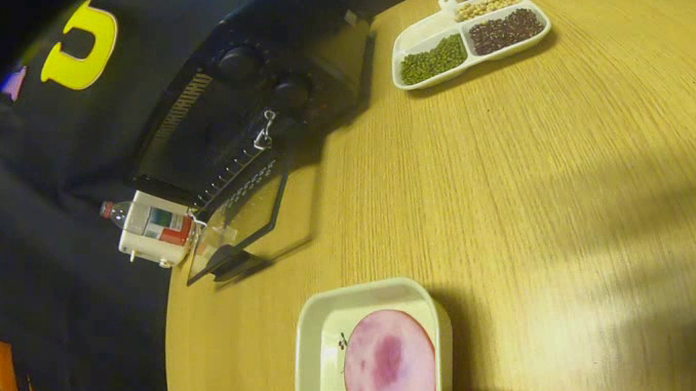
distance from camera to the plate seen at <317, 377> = 8 inches
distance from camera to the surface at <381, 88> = 13 inches
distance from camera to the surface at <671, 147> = 4 inches
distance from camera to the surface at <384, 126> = 12 inches
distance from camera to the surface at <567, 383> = 4 inches
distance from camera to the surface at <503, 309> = 6 inches
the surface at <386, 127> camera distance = 12 inches
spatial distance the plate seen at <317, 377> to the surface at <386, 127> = 9 inches
